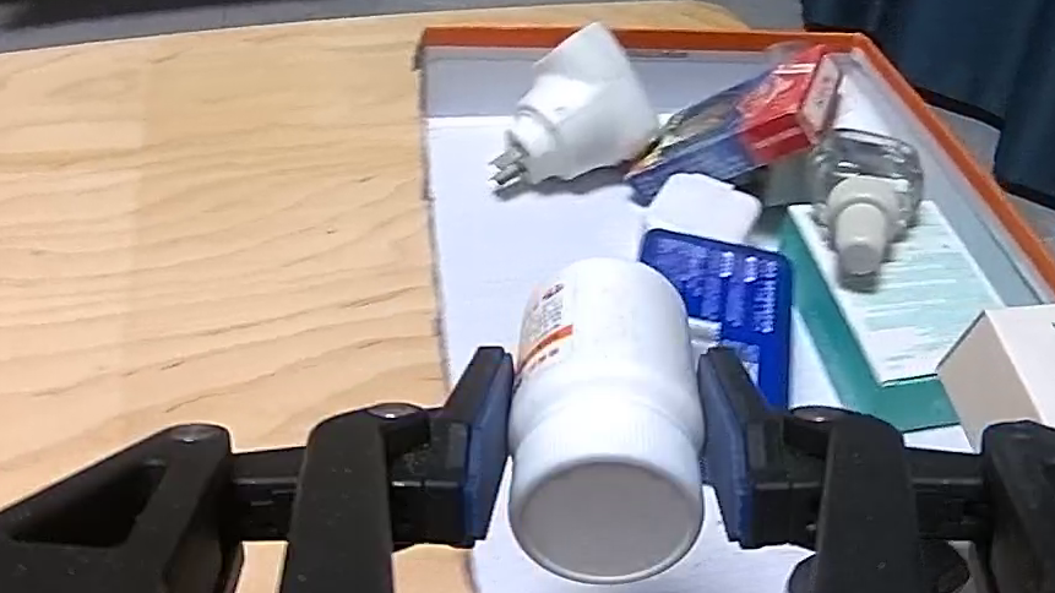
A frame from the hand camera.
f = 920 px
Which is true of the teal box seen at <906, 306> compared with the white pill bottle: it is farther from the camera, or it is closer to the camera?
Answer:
farther
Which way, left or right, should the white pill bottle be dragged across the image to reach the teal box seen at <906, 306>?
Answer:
right
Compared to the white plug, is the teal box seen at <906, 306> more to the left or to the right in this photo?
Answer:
right
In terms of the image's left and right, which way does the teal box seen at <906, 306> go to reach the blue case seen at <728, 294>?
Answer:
left
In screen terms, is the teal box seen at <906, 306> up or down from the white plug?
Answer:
down
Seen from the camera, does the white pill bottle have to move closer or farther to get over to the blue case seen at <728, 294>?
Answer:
farther
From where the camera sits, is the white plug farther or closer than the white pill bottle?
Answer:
farther
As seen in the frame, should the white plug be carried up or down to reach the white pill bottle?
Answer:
down
